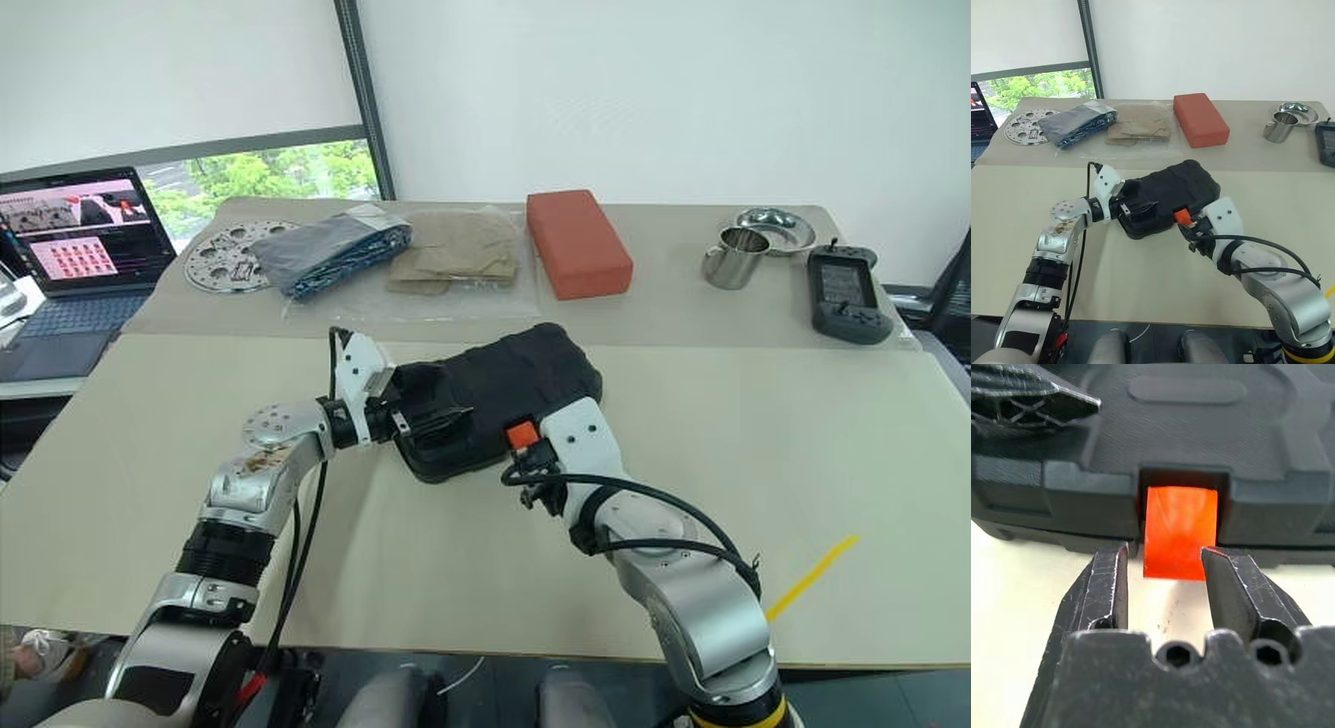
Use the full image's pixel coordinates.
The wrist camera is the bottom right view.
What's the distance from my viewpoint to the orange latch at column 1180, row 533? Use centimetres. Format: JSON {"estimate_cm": 11.6}
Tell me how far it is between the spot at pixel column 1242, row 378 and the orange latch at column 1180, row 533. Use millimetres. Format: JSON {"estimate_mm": 94}
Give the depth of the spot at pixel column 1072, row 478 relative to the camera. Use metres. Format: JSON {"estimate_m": 0.120}
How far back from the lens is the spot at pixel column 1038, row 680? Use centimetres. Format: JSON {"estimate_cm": 6.1}
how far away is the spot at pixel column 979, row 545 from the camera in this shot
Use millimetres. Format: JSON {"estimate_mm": 171}
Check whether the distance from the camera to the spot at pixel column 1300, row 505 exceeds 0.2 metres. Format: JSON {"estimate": false}
